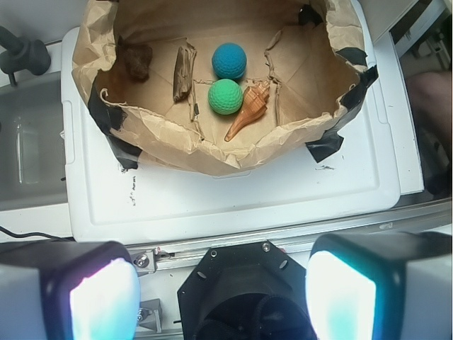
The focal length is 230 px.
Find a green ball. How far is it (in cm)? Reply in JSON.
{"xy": [224, 96], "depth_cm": 25.5}
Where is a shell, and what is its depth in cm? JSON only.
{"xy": [250, 110], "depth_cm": 26.7}
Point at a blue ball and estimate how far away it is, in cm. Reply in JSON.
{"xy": [229, 61], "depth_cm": 25.9}
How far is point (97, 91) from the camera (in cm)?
16.3
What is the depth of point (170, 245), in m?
0.271
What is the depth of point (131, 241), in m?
0.273
